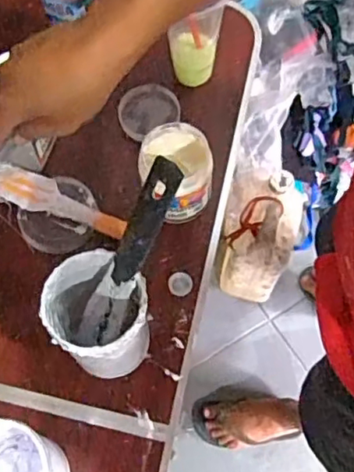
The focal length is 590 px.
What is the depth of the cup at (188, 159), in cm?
70.0
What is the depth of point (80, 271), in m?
0.570
